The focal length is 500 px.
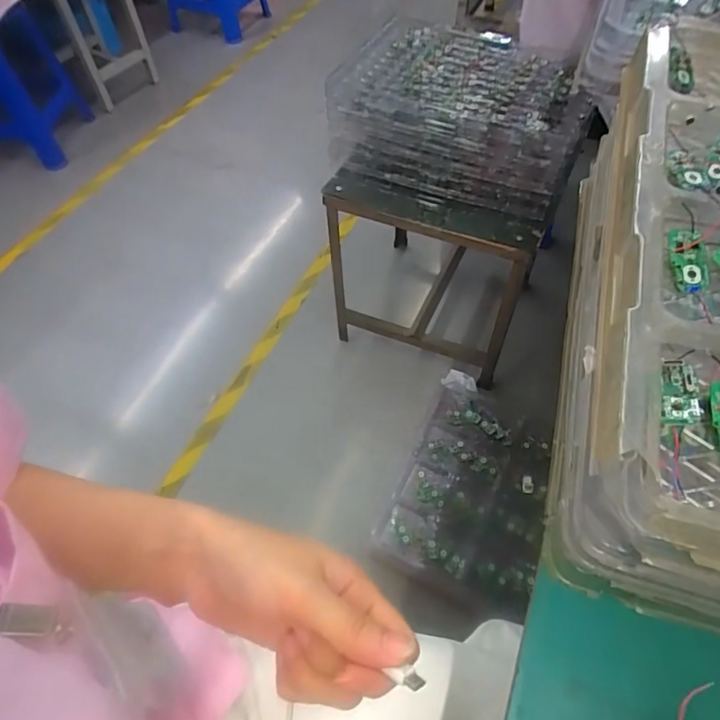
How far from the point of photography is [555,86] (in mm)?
821

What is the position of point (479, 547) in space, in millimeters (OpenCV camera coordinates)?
(226, 351, 915)

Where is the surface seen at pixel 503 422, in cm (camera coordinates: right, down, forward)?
(30.8, 13.4, 105.0)

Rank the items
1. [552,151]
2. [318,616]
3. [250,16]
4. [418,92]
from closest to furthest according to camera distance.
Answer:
[318,616]
[552,151]
[418,92]
[250,16]

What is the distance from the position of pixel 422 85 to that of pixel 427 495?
2.475 feet

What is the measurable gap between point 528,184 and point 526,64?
25.0 centimetres

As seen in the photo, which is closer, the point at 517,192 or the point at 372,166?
the point at 517,192

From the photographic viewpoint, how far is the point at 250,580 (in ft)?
0.800

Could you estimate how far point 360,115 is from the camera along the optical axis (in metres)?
0.888

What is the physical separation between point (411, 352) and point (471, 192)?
0.440 metres

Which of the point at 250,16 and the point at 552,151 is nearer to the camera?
the point at 552,151

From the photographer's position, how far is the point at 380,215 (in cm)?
91.5

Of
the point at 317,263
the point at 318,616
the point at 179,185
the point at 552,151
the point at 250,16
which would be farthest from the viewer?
the point at 250,16

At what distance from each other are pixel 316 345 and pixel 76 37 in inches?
61.44

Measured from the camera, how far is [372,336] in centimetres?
124.0

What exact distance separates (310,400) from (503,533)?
55.5 cm

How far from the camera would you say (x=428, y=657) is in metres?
0.415

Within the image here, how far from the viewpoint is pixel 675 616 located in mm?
272

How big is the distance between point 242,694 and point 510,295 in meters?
0.813

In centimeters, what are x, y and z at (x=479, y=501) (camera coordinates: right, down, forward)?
(24.0, 28.1, 97.3)

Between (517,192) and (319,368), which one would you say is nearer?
(517,192)

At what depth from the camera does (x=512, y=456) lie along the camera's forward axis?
101.0cm

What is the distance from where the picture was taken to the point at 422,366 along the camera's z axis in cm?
119.2
